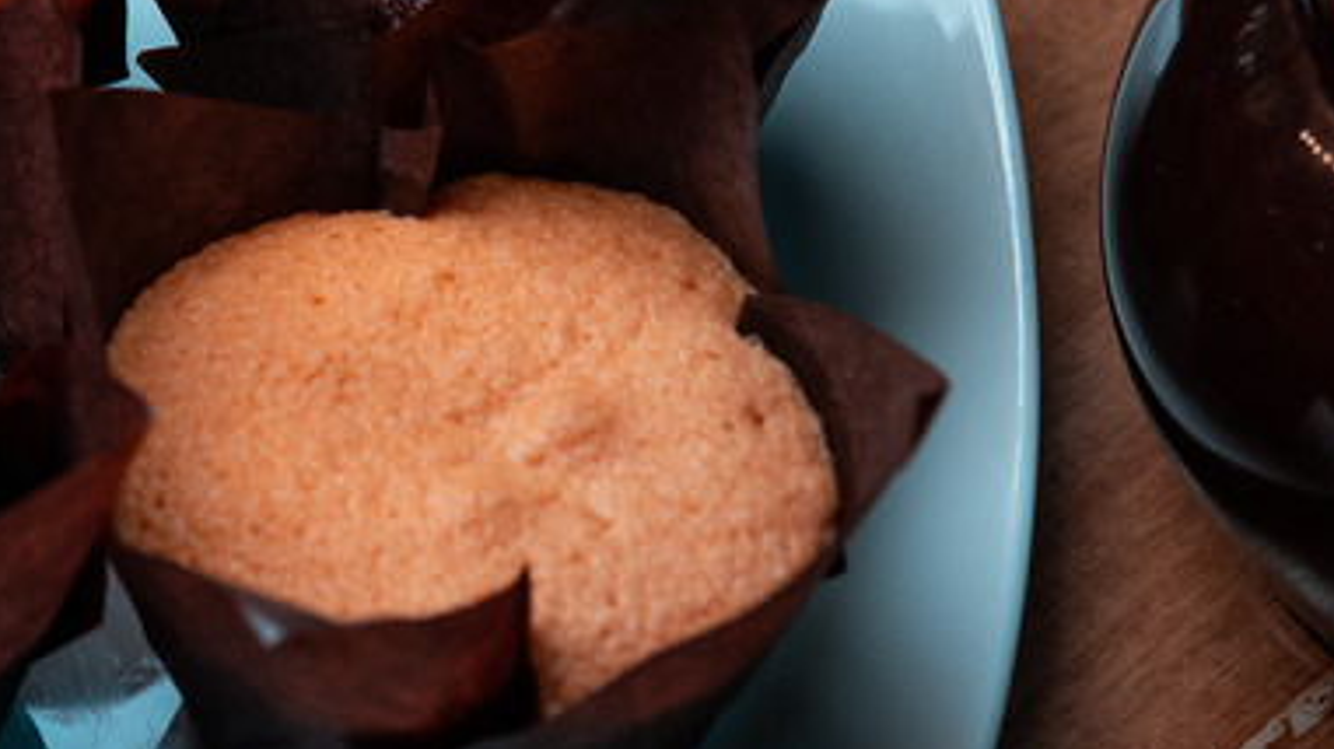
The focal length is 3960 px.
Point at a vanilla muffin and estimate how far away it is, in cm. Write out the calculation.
Position in the image: (477, 425)
Edges: (120, 376), (828, 467)
Size in the image = √((828 - 120)² + (467 - 376)²) = 714 px
True size ≈ 8.1 cm
Distance = focal length × true size / size in the image = 3960 × 8.1 / 714 = 44.9 cm
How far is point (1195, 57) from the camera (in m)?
0.439
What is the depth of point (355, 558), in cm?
43.6
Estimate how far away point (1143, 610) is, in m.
0.492
